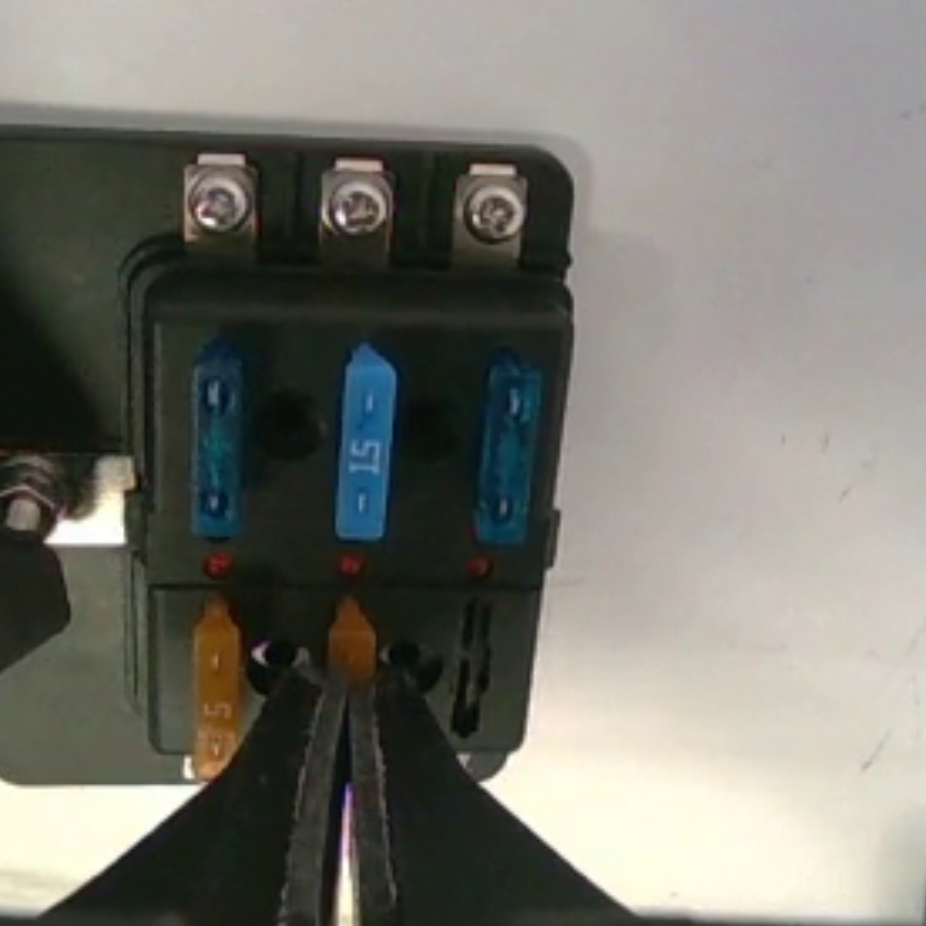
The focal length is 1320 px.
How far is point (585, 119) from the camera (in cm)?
14.8
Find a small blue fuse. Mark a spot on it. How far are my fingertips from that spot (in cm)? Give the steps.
Where the fingertips would meet: at (318, 695), depth ≈ 14.9 cm
Small blue fuse: at (370, 377), depth ≈ 13.4 cm
Ahead = object depth - fingertip depth = 13.4 - 14.9 = -1.5 cm
Right of the fingertips ≈ 0.6 cm
Down from the fingertips ≈ -3.4 cm
Total distance = √(ahead² + right² + down²) = √((-1.5)² + 0.6² + (-3.4)²) = 3.8 cm
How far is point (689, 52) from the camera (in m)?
0.146
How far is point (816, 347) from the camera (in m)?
0.162
